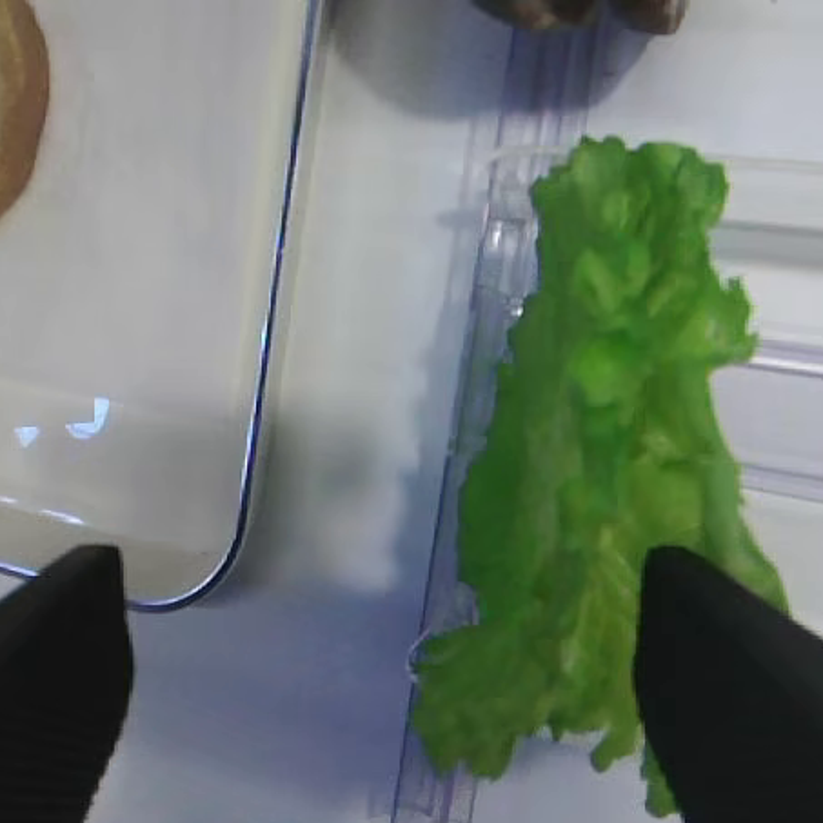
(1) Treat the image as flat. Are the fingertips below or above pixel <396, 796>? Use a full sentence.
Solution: In the image, the fingertips are above pixel <396, 796>.
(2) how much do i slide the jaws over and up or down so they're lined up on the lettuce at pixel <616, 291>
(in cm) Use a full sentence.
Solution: In the plane normal to the approach direction, the tool must move to align with the lettuce at pixel <616, 291> by 3.3 cm right and 3.7 cm up.
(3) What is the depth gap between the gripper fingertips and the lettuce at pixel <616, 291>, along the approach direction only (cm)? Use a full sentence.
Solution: Along the tool axis, the lettuce at pixel <616, 291> sits beyond the tool tip by 1.9 cm.
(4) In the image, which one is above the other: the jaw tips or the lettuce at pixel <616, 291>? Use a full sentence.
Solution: In the image, the lettuce at pixel <616, 291> is above the jaw tips.
